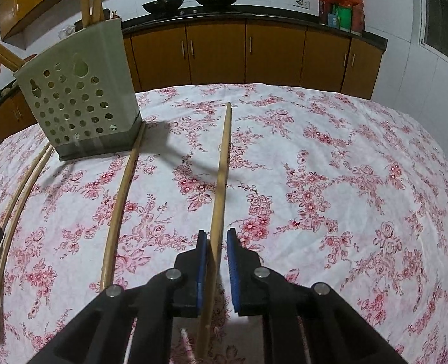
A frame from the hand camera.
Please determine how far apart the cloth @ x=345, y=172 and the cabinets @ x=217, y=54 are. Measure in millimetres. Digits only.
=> 1270
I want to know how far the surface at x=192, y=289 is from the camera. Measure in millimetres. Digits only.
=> 69
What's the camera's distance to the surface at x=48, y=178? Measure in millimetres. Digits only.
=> 177
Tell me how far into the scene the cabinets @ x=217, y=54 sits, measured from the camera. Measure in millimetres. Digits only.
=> 1113
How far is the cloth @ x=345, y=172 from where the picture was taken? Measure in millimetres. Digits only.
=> 177
